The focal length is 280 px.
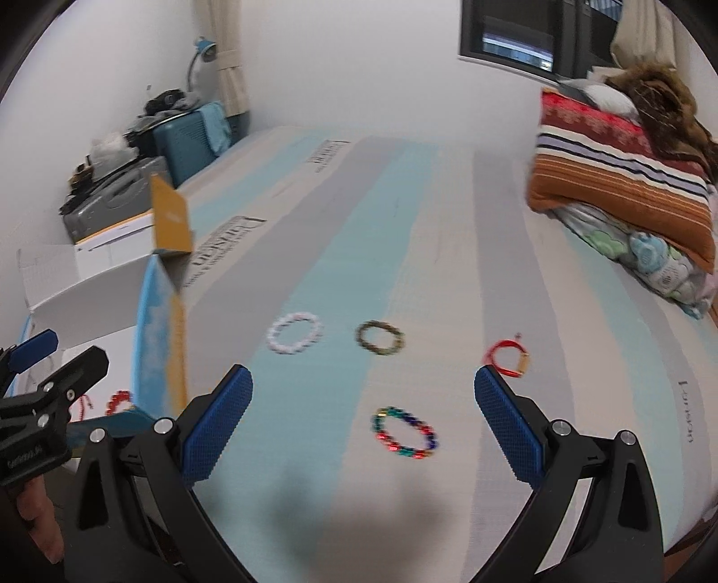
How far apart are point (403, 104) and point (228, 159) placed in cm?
73.5

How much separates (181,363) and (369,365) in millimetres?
257

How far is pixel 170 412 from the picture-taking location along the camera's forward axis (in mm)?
225

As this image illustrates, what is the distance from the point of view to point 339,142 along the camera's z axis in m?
0.967

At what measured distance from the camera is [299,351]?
1.136ft

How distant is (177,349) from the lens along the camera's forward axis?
0.308 metres

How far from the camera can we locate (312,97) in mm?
984

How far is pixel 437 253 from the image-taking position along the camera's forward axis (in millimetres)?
523

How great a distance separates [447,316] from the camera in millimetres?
399

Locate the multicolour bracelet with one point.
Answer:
(405, 432)

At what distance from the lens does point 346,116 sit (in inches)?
40.22

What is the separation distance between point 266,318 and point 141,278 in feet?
0.688

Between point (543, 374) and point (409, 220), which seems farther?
point (409, 220)

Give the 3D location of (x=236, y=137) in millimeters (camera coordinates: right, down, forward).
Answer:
(-647, -770, 1104)

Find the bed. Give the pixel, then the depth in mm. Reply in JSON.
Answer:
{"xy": [449, 251], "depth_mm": 531}

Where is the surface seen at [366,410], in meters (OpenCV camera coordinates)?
(0.000, 0.133, 0.293)

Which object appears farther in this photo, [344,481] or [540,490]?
[344,481]

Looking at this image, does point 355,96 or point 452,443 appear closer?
point 452,443

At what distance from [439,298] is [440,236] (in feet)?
0.635
